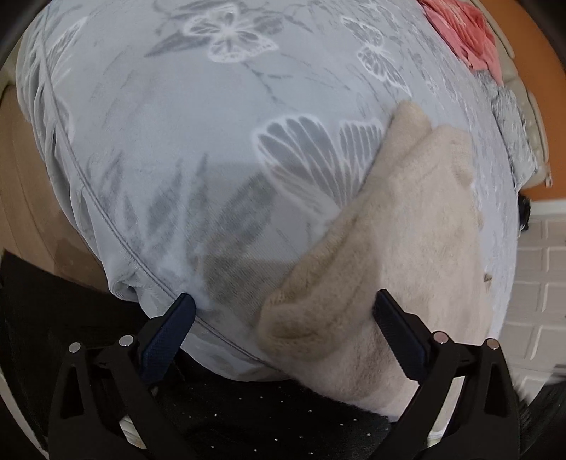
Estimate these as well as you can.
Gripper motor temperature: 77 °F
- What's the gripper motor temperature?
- 77 °F
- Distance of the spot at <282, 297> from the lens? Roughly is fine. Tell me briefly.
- The spot at <282, 297> sits about 11 cm away.
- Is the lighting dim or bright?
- Dim
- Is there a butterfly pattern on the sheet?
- Yes, the sheet has butterflies printed on it.
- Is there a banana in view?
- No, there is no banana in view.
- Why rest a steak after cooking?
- Resting helps the meat keep its juices when it is cut.
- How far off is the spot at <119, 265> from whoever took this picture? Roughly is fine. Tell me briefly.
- It's 9 cm away.
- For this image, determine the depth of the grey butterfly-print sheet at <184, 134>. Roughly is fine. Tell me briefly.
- 10 cm or so.
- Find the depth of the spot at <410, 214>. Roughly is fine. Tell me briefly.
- It's roughly 13 cm from the lens.
